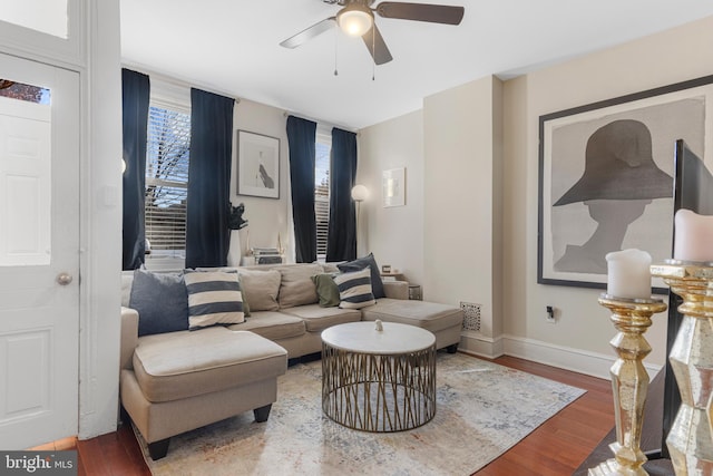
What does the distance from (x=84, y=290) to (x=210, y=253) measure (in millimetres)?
1668

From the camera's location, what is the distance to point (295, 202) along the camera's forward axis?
175 inches

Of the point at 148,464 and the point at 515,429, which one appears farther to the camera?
the point at 515,429

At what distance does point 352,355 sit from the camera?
225 centimetres

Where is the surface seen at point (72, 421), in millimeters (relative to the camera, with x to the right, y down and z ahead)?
(-1574, 1020, 2020)

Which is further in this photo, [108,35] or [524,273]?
[524,273]

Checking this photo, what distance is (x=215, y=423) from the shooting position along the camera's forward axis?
86.0 inches

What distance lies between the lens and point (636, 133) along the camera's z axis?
9.34ft

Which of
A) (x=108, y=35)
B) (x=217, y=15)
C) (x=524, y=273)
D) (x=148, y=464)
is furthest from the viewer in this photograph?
(x=524, y=273)

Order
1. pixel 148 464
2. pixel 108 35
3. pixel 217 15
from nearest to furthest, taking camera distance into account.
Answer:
pixel 148 464 → pixel 108 35 → pixel 217 15

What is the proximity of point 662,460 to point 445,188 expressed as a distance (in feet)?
11.2

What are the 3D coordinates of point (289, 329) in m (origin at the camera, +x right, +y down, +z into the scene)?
(-0.56, 0.76, 3.04)

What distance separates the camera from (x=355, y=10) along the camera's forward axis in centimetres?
200

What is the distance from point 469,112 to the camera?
144 inches

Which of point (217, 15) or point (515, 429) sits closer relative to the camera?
point (515, 429)

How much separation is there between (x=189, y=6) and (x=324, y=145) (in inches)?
104

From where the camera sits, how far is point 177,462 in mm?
1819

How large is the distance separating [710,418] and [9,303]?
2.60 meters

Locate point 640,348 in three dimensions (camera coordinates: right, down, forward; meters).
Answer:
(0.44, 0.17, 0.57)

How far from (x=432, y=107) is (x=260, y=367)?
3.20 m

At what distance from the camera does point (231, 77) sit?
353 centimetres

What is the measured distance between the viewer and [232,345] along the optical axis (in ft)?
7.30

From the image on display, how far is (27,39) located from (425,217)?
3.40 m
